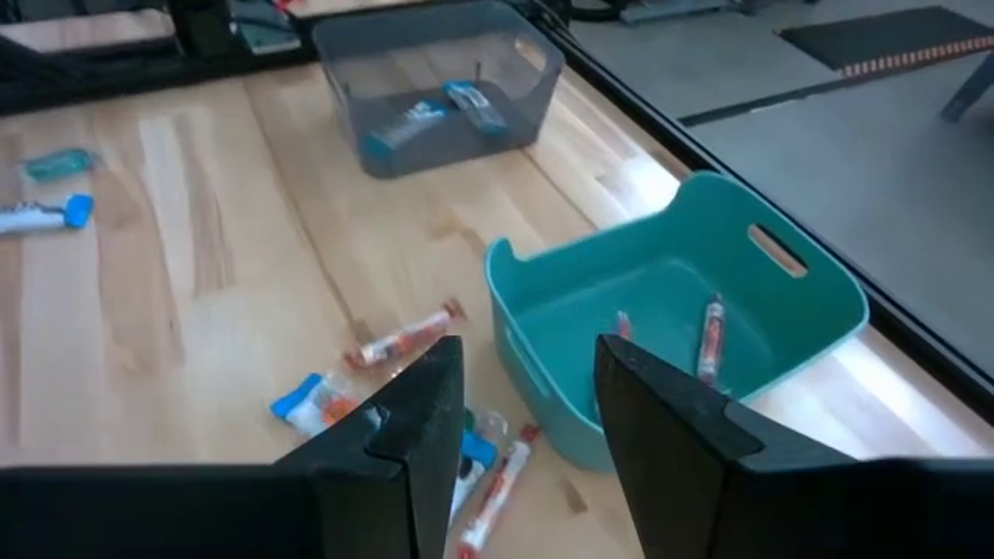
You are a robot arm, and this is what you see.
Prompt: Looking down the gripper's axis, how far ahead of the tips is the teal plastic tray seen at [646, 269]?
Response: roughly 26.8 centimetres

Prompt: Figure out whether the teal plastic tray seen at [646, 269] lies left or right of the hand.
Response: right

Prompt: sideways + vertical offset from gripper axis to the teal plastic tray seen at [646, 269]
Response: 10.4 centimetres to the right, then 7.6 centimetres down

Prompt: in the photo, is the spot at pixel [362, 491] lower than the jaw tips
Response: yes

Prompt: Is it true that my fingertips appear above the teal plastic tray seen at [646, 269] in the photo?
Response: no

